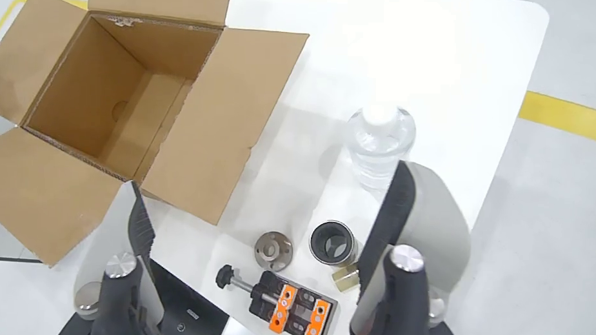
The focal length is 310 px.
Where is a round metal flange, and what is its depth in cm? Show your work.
Location: (273, 250)
Opposite edges: (273, 231), (273, 271)
Apparent size = 271 − 231 = 40 px
True size ≈ 5.3 cm
Distance from the camera = focal length × true size ÷ apparent size = 310 × 5.3 ÷ 40 = 41.1 cm
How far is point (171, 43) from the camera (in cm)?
51.1
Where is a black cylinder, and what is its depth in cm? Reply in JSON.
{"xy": [332, 244], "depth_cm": 38.1}
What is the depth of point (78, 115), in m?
0.580
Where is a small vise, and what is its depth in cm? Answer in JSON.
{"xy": [291, 309], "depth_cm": 39.0}
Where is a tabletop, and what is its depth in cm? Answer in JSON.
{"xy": [433, 42], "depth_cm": 45.4}
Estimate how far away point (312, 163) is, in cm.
46.7
